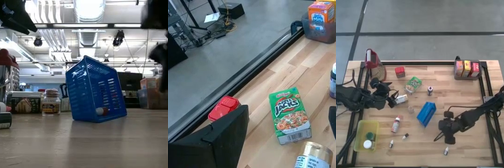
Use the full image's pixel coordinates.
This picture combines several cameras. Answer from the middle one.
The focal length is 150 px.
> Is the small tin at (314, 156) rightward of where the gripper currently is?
Yes.
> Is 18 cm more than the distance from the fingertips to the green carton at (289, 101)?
No.
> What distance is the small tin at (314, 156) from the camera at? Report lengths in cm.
24.6 cm.
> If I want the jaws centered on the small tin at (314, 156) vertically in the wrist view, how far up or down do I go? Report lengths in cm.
13.8 cm down.
